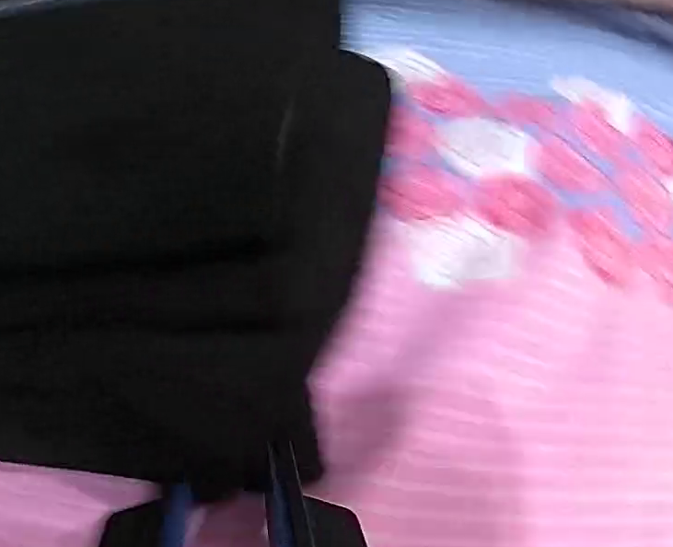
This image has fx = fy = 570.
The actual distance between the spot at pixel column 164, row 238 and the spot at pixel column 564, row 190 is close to 151 mm.
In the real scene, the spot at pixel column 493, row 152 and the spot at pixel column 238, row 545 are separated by 169 mm, point to point.
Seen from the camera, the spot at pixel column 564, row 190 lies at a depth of 206 mm.
